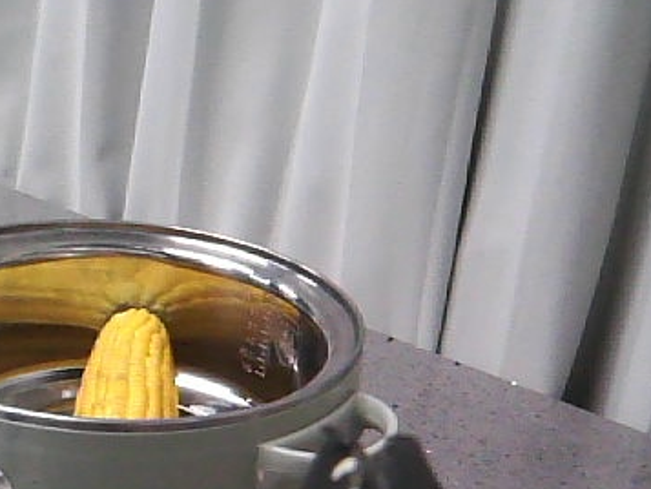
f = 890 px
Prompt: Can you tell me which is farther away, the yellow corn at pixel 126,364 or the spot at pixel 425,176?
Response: the spot at pixel 425,176

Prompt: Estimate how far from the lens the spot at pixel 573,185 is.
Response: 68.6 centimeters

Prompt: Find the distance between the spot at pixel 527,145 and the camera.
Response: 69.9 centimeters

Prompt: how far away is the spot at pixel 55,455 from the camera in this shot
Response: 33.6 centimeters

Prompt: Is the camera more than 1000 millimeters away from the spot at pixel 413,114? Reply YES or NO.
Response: NO

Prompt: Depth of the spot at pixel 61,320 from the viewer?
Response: 53.9 centimeters

